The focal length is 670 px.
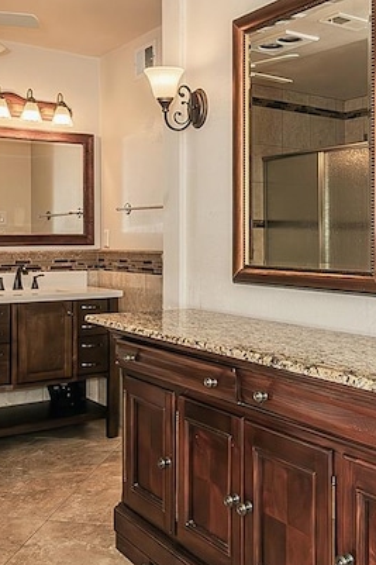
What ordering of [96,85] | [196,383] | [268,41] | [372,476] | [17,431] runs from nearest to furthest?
[372,476], [196,383], [268,41], [17,431], [96,85]

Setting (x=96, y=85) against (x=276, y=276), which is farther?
(x=96, y=85)

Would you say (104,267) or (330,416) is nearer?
(330,416)

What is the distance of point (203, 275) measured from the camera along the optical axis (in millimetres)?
3111

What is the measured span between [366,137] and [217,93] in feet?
3.12

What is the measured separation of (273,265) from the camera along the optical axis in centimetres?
266

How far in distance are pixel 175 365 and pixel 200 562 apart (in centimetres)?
65

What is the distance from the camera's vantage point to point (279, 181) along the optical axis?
264cm

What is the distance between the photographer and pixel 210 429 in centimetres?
220

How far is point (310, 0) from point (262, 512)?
1769 millimetres

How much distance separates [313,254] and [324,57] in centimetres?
72

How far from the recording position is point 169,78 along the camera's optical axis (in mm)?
2941

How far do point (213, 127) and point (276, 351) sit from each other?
1434mm

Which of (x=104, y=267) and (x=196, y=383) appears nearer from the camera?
(x=196, y=383)

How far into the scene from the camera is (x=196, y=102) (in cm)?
307

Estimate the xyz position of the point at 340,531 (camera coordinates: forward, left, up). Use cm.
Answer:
(172, -38, -62)

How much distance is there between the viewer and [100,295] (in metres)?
4.24

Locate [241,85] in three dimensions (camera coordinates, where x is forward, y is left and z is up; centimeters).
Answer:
(278, -23, 83)

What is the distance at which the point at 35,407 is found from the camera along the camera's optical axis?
453 centimetres

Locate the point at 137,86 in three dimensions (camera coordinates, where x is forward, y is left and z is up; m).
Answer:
(4.40, 0.33, 1.30)

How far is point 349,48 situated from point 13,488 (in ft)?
8.61

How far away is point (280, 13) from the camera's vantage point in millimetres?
2548

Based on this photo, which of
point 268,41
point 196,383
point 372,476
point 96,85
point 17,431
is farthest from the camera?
point 96,85
